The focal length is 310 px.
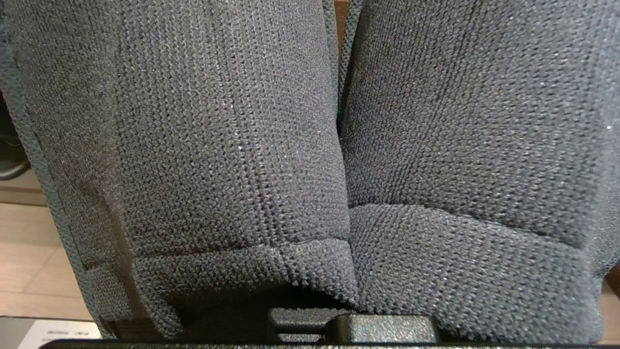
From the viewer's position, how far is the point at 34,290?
2.364 feet

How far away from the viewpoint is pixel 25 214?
867 mm

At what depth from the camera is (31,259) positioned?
77.5cm

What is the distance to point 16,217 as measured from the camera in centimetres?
86.0

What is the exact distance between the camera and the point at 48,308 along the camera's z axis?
69.4cm

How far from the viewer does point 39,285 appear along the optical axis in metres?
0.731

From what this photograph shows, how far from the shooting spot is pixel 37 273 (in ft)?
2.465

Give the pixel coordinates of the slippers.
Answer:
[310,145]

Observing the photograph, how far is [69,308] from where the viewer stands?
2.288 ft
